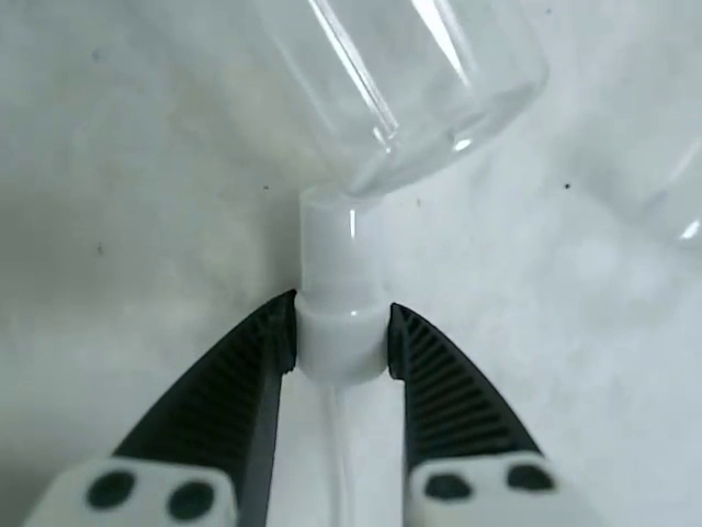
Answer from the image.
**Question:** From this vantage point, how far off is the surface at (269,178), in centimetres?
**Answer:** 12.1 centimetres

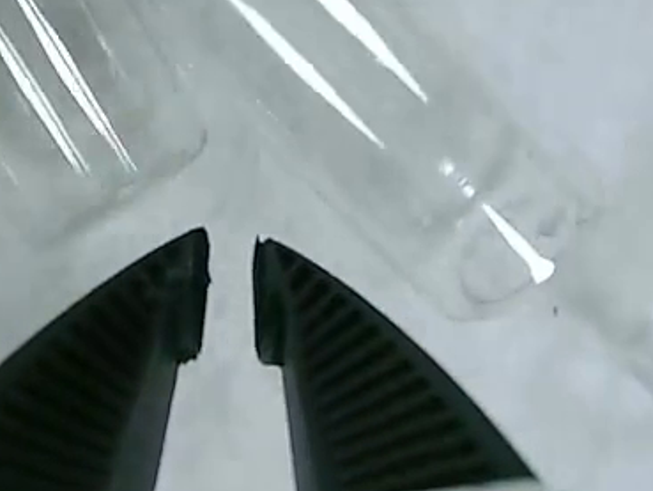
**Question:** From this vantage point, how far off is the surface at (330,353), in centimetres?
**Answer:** 11.1 centimetres

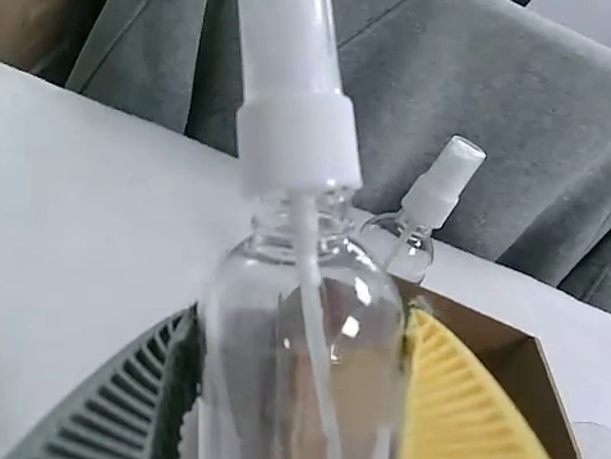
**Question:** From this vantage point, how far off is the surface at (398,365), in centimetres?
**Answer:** 11.3 centimetres

